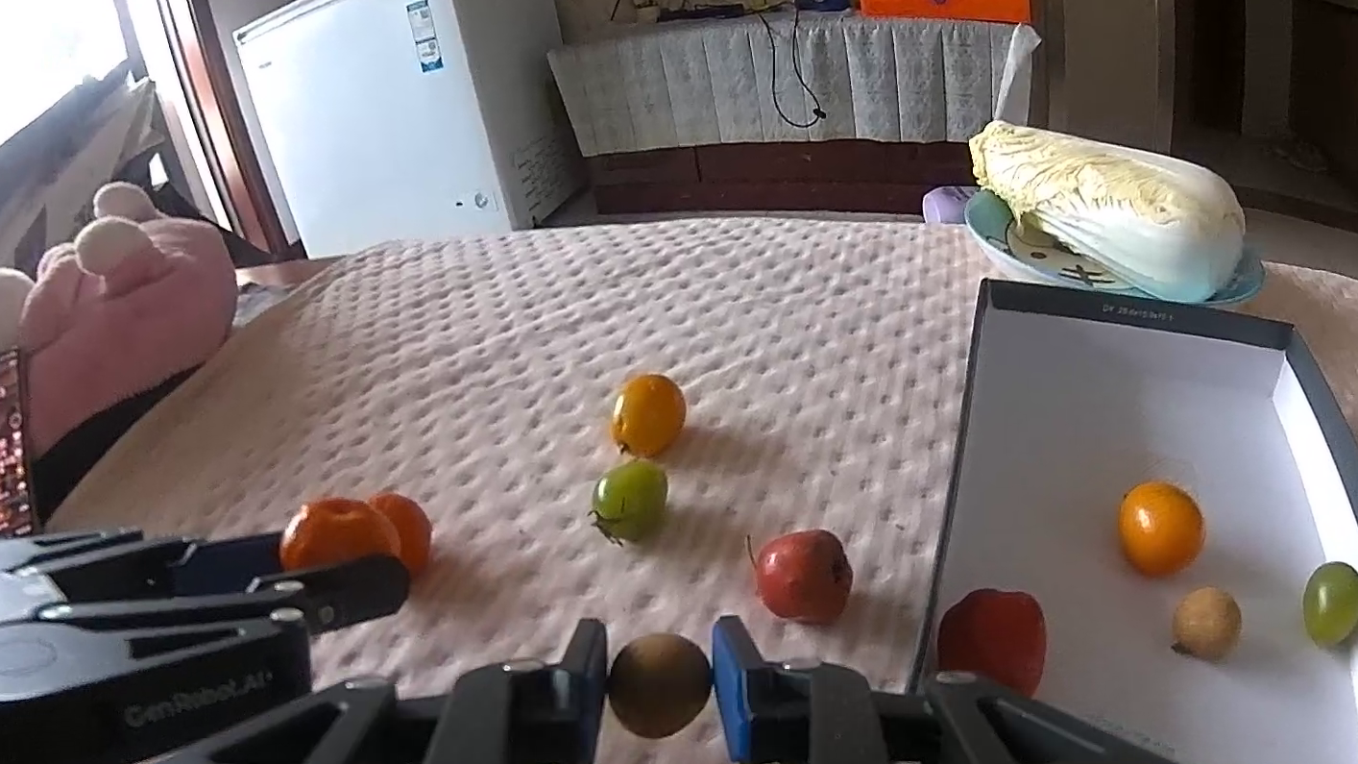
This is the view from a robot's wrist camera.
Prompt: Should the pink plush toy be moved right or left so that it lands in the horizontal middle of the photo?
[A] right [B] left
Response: A

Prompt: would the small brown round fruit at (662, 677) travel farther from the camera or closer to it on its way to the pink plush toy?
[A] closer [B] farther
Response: B

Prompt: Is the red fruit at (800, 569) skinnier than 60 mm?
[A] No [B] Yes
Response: B

